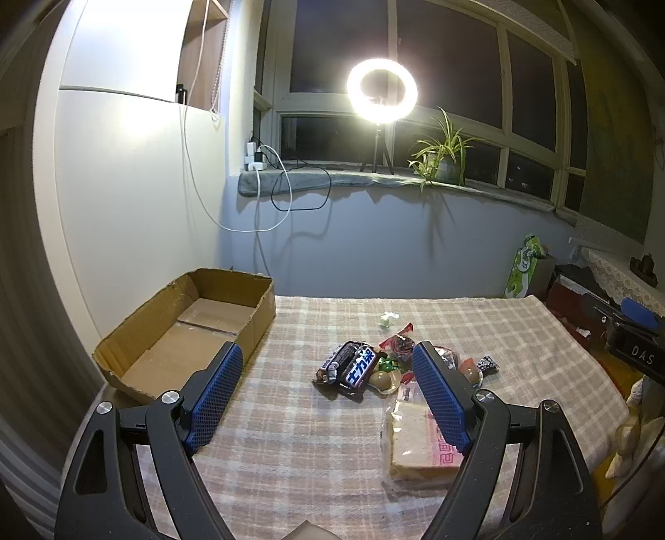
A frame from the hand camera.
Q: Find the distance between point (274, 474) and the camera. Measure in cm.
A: About 18.0 cm.
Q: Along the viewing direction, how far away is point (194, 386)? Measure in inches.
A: About 3.0 in.
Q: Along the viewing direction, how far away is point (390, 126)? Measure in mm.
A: About 1318 mm.
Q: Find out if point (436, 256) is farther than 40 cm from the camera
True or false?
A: True.
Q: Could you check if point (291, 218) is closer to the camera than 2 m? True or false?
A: True.
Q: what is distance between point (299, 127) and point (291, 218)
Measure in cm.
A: About 89.2 cm.
